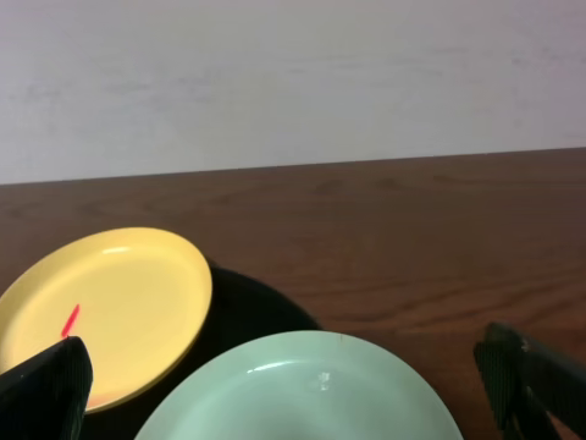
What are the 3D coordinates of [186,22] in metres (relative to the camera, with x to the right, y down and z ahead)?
(-0.144, -0.265, 0.523)

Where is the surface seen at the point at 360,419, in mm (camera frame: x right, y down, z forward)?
(40, 118, 236)

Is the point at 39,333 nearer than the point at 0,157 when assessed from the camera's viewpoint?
Yes

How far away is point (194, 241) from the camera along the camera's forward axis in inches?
17.73

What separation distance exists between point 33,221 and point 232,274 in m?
0.329

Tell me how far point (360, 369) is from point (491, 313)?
5.47 inches

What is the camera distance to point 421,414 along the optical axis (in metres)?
0.225

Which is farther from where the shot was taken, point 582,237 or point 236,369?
point 582,237

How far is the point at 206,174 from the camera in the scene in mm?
612

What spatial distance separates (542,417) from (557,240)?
39.0 cm

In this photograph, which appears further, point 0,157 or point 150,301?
point 0,157

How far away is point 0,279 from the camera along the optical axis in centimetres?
41.2

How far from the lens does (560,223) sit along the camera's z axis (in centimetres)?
43.4

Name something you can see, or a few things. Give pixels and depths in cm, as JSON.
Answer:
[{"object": "yellow plate", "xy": [101, 304], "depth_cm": 33.7}]

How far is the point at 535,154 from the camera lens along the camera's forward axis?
0.588 m

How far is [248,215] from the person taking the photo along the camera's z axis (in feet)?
1.614

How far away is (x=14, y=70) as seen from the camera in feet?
1.817

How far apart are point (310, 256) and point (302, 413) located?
187 mm
